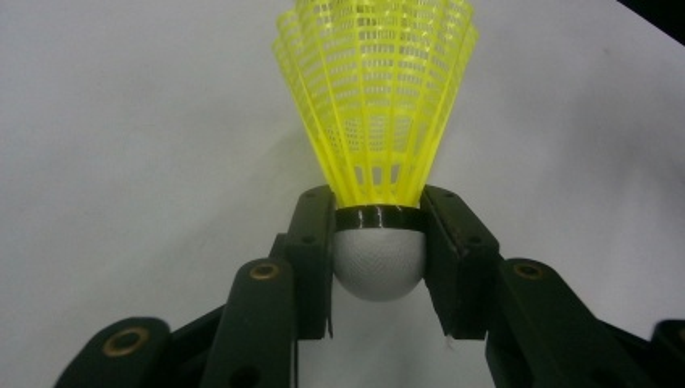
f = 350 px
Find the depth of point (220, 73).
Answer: 0.155 meters
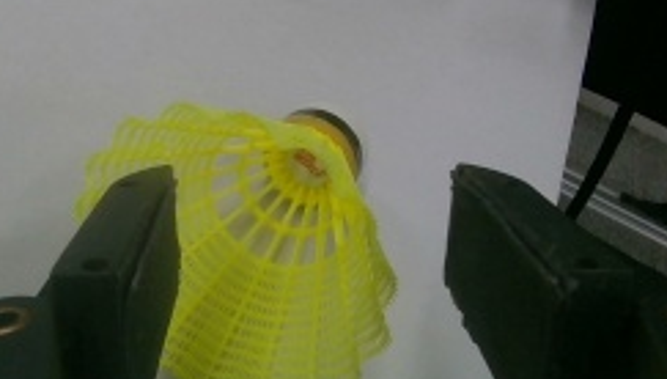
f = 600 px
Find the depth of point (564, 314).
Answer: 0.072 meters
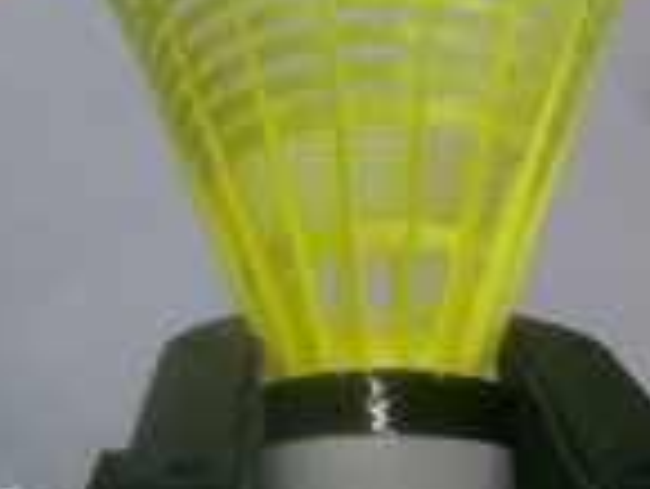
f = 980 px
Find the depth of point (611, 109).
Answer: 0.469 meters
